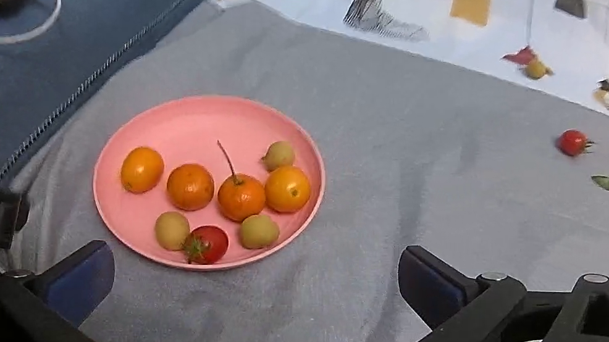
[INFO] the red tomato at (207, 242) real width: 0.03 m.
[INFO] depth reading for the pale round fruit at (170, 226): 0.35 m.
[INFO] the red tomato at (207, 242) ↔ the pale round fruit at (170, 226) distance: 0.04 m.
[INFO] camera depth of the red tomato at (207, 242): 0.34 m.
